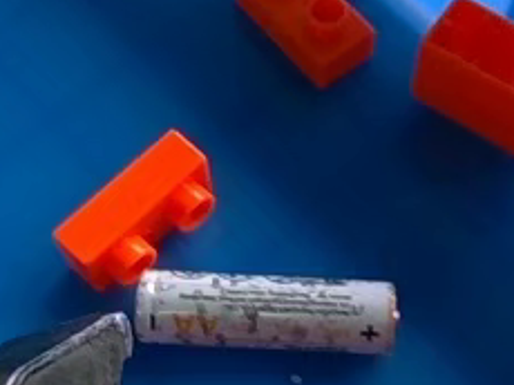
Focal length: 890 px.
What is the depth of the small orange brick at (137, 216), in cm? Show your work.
True size ≈ 3.1 cm
Opposite edges: (76, 270), (206, 157)
Size in the image = √((206 − 76)² + (270 − 157)²) = 172 px
Distance = focal length × true size ÷ size in the image = 890 × 3.1 ÷ 172 = 16.0 cm
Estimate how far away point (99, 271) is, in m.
0.158
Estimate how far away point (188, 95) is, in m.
0.186
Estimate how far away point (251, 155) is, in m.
0.181
